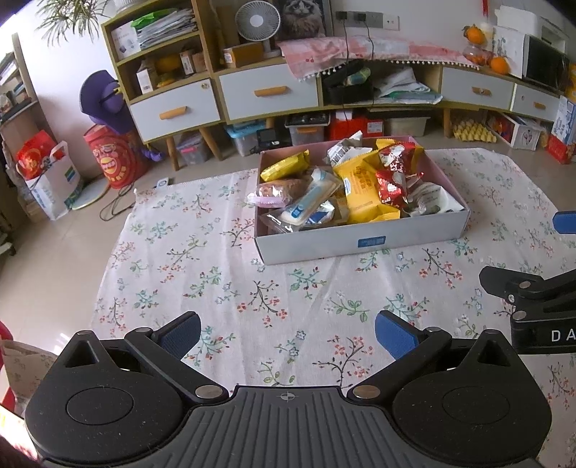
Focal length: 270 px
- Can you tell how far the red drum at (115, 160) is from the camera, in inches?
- roughly 41.3 inches
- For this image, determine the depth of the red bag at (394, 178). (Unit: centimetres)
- roughly 28.3 centimetres
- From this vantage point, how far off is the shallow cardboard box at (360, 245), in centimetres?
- roughly 28.7 centimetres
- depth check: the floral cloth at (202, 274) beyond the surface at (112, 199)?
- no
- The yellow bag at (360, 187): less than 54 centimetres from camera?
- yes
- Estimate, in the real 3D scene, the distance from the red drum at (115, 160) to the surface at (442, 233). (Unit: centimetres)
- roughly 133.5 centimetres
